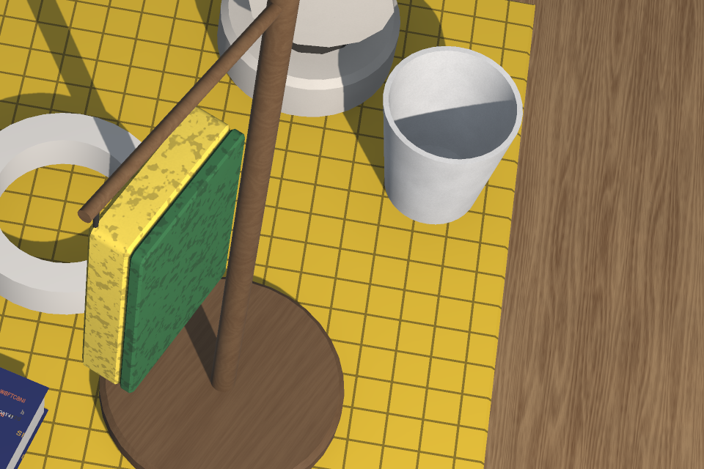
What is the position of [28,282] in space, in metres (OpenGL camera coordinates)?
(-0.167, -0.025, -1.272)

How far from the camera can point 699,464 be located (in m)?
2.325

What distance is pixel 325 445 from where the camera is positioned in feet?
4.129

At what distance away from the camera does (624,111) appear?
99.29 inches

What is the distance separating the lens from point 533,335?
237.5 centimetres

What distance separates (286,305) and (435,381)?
0.290 ft

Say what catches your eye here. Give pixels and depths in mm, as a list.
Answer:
- sponge [160,248]: 929 mm

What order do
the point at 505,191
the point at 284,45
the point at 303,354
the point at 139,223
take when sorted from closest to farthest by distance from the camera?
the point at 139,223
the point at 284,45
the point at 303,354
the point at 505,191

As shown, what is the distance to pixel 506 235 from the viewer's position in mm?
1349

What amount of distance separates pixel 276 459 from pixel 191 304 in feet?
0.800

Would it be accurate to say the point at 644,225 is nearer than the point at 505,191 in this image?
No

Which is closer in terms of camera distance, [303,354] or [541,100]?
[303,354]

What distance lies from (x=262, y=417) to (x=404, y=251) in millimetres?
136

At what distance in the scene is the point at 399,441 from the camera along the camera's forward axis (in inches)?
50.29

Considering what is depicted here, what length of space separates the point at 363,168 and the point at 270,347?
13.3 cm

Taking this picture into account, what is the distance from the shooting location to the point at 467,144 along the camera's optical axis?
53.40 inches

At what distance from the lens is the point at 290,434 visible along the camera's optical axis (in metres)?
1.256

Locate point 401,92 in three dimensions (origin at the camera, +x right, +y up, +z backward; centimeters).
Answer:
(2.6, 7.6, -131.7)
